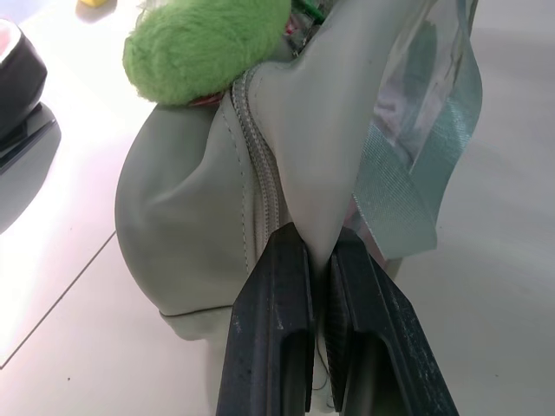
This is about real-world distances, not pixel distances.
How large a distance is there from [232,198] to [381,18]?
0.063m

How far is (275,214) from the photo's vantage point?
0.102 meters

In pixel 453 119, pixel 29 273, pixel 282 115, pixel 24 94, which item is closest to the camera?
pixel 282 115

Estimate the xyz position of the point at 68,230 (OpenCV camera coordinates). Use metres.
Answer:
(-0.164, 0.017, 0.269)

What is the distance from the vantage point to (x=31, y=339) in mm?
218

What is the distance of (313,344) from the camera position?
62mm

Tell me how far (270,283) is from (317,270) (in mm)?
16

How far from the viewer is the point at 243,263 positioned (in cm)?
11.5

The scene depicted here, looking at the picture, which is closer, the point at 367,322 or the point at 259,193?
the point at 367,322

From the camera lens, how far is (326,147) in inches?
3.07

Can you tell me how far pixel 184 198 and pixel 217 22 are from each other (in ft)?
0.170

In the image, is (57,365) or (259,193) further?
(57,365)

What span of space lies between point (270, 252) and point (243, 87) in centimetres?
5.2

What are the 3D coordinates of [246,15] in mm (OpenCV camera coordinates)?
(-9, -57, 99)

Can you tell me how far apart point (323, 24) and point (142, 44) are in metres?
0.054

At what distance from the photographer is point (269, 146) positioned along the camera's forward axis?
0.095 m

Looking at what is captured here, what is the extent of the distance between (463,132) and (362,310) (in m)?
0.182

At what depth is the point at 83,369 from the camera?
203mm

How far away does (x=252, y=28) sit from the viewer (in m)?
0.099

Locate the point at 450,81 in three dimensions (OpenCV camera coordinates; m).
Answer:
(0.096, -0.071, 0.188)

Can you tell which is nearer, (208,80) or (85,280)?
(208,80)

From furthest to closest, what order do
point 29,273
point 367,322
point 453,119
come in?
point 29,273
point 453,119
point 367,322

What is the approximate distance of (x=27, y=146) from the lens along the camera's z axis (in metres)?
0.337
